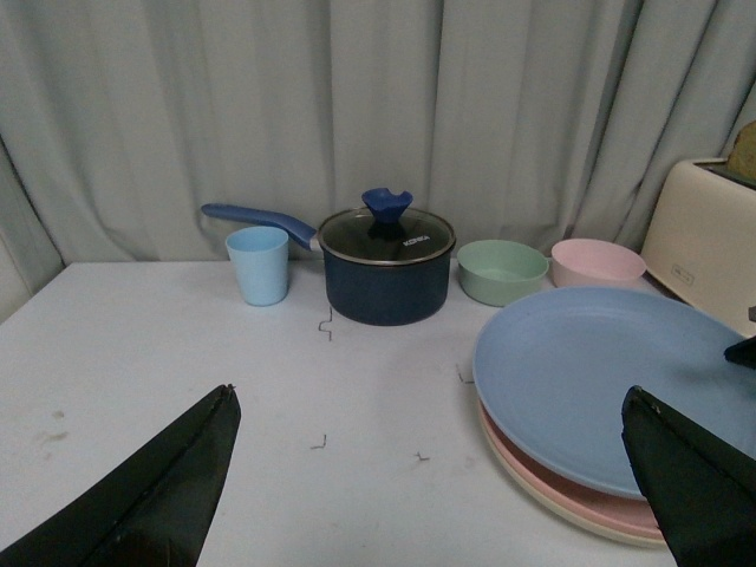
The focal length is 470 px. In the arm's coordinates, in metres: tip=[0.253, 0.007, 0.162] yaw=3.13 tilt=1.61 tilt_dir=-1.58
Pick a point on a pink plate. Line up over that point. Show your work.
Pink plate: at (626, 520)
Spot straight below the gripper: below the picture
Offset right in the picture ≈ 0.168 m
Offset up in the picture ≈ 0.132 m
Picture right, in the arm's axes = (cos(yaw), sin(yaw)) = (cos(3.13), sin(3.13)) = (-1.000, 0.012)
Picture up, in the arm's axes = (-sin(yaw), cos(yaw)) = (-0.012, -1.000)
Move = offset right × picture right + offset up × picture up = 0.168 × (-1.000, 0.012) + 0.132 × (-0.012, -1.000) = (-0.170, -0.130) m
New position = tip + move = (0.253, 0.007) + (-0.170, -0.130) = (0.083, -0.123) m
Distance to move = √((-0.170)² + (-0.130)²) = 0.214 m
Already lined up (within 0.02 m)? 0.214 ≥ 0.02, so no
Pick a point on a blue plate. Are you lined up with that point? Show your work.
Blue plate: at (558, 359)
Spot straight below the gripper: below the picture
Offset right in the picture ≈ 0.171 m
Offset up in the picture ≈ 0.292 m
Picture right, in the arm's axes = (cos(yaw), sin(yaw)) = (cos(3.13), sin(3.13)) = (-1.000, 0.012)
Picture up, in the arm's axes = (-sin(yaw), cos(yaw)) = (-0.012, -1.000)
Move = offset right × picture right + offset up × picture up = 0.171 × (-1.000, 0.012) + 0.292 × (-0.012, -1.000) = (-0.175, -0.290) m
New position = tip + move = (0.253, 0.007) + (-0.175, -0.290) = (0.078, -0.283) m
Distance to move = √((-0.175)² + (-0.290)²) = 0.339 m
Lined up (within 0.02 m)? 0.339 ≥ 0.02, so no
